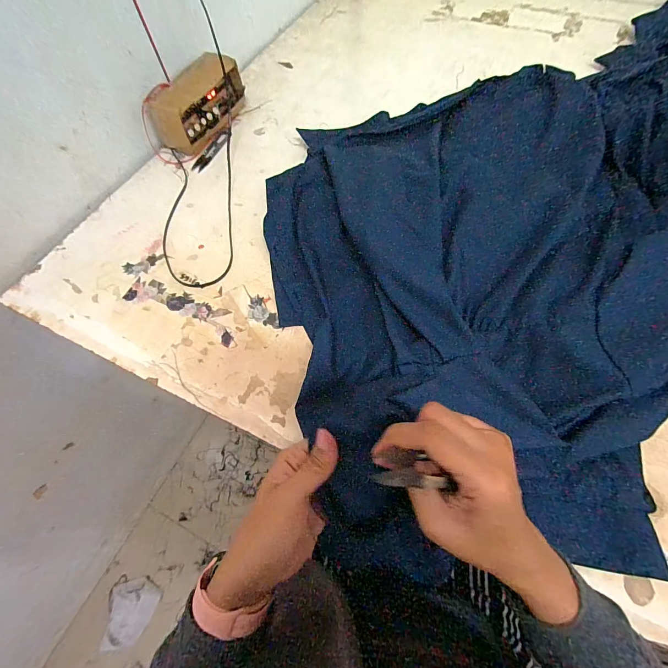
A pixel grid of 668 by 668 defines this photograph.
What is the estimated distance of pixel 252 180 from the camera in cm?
56.8

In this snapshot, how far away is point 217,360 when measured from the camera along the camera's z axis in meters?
0.428

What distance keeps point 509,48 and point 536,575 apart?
954 mm

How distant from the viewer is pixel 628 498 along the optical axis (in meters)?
0.322

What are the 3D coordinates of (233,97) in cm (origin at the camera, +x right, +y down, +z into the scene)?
(-19.1, -44.9, 62.9)

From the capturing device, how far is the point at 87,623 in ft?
2.958

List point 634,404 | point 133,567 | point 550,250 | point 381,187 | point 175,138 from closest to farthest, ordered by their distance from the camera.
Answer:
point 634,404 → point 550,250 → point 381,187 → point 175,138 → point 133,567

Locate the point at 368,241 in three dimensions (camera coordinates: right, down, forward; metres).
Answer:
(0.046, -0.124, 0.447)

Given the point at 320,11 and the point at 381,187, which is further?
the point at 320,11

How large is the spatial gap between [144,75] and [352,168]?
1.291ft

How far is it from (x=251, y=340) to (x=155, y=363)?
0.126 metres

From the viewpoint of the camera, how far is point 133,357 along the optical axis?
0.436 m

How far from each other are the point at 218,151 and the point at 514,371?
595 millimetres

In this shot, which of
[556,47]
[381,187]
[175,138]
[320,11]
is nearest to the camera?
[381,187]

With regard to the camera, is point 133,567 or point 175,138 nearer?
point 175,138

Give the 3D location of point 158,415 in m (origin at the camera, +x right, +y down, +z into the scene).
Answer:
(-0.502, 0.234, 0.947)

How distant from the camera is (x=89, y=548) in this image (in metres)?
0.871

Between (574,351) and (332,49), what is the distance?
2.625 feet

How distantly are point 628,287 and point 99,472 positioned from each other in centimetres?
109.6

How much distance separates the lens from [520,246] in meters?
0.418

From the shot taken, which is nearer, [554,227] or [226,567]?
[226,567]

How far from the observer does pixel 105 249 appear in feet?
1.652

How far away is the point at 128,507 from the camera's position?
950 millimetres
